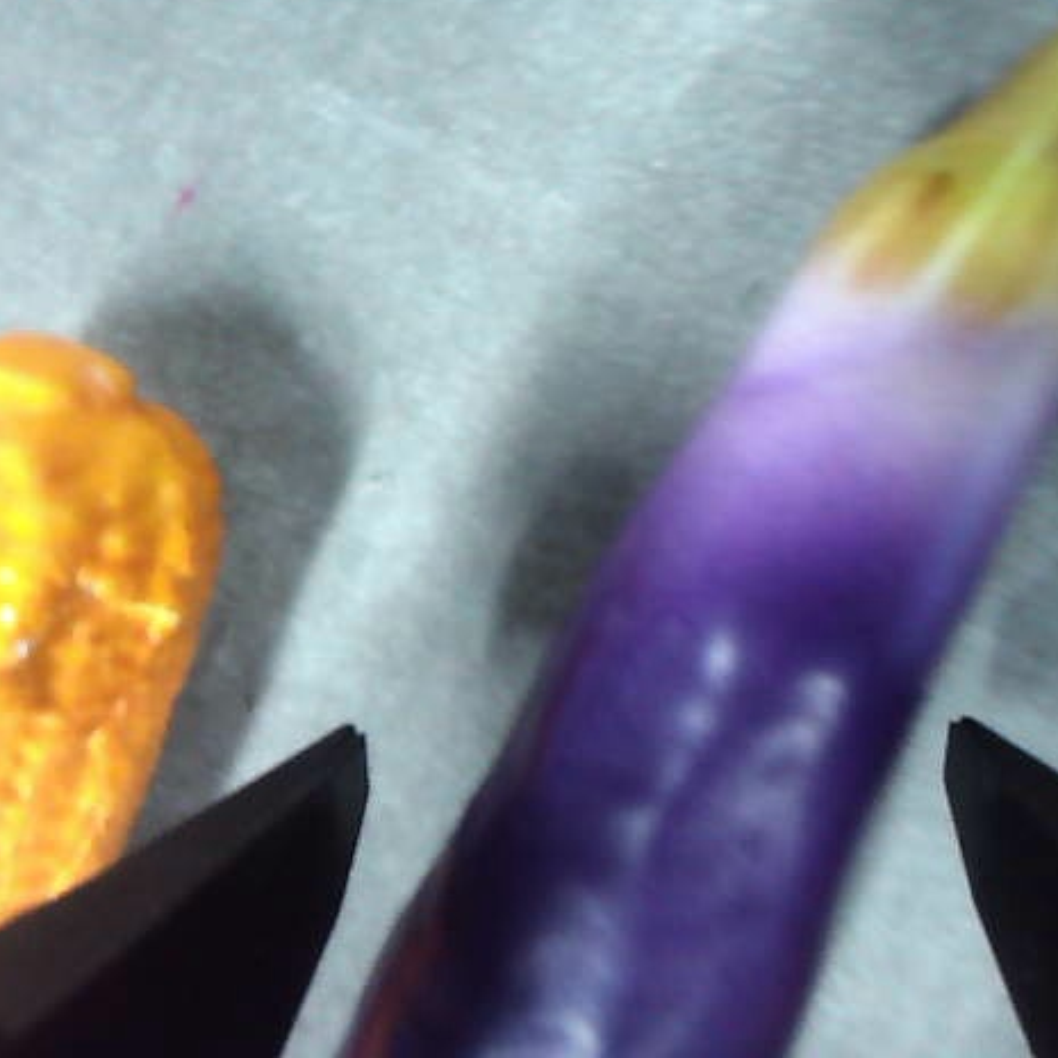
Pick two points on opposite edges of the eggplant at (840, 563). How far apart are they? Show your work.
True size ~ 3.6 cm
Opposite edges: (662, 478), (956, 618)
Apparent size = sqrt((956 - 662)**2 + (618 - 478)**2) = 326 px
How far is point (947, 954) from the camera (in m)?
0.140
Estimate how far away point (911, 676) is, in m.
0.111
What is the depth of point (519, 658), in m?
0.142
